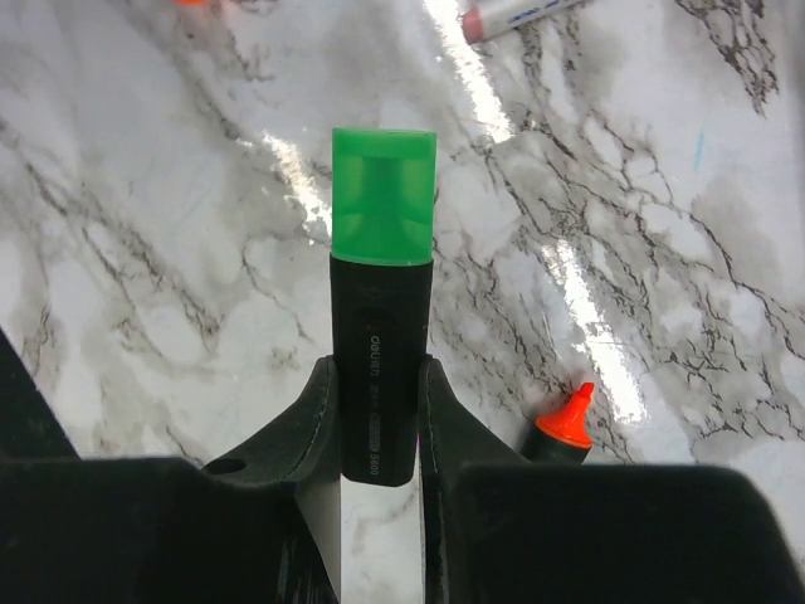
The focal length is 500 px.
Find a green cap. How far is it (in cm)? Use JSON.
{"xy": [384, 169], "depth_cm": 11.5}
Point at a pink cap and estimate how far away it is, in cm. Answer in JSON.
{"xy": [471, 22], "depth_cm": 19.5}
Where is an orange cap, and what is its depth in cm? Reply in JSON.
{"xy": [562, 424], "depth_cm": 21.9}
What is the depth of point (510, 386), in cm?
23.4
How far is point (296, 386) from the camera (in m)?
0.249
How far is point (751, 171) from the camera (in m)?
0.200
